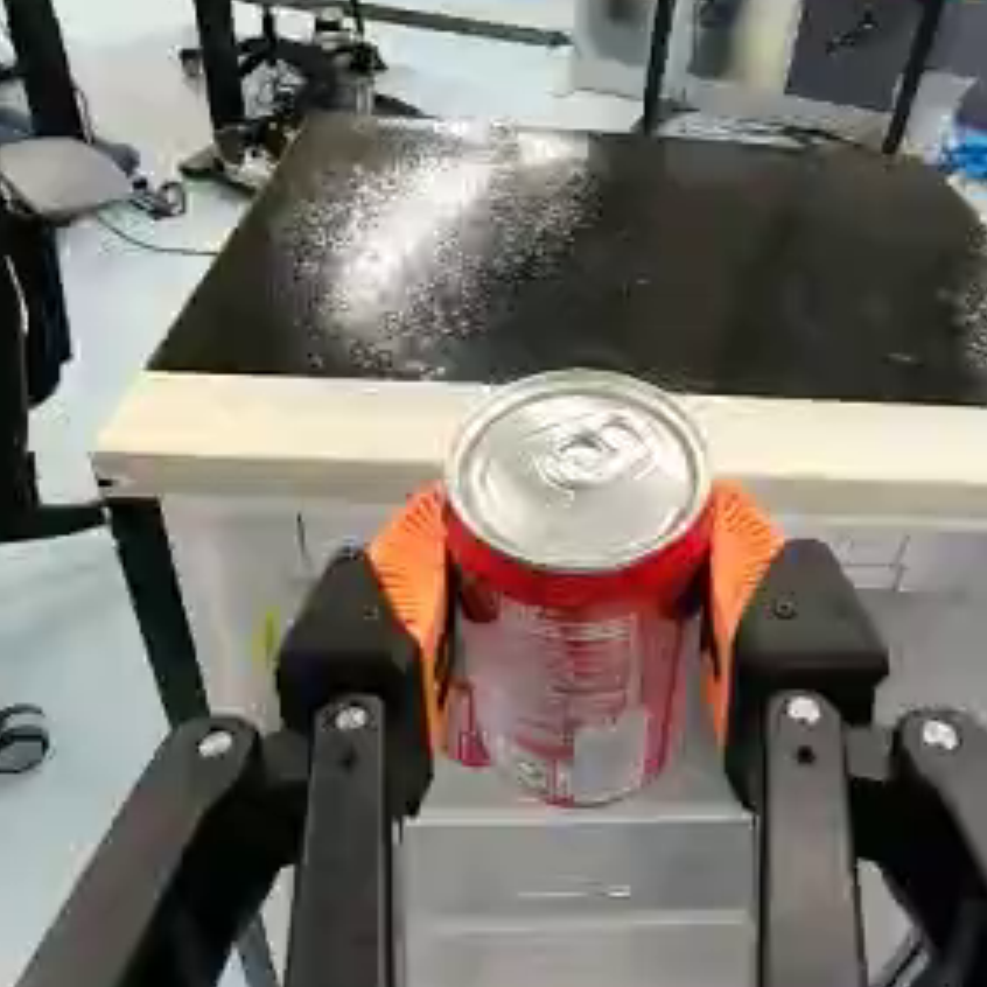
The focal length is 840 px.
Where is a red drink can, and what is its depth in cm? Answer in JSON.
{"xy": [582, 470], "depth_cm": 17.5}
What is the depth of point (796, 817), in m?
0.111
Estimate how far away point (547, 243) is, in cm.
46.0
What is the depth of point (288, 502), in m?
0.300
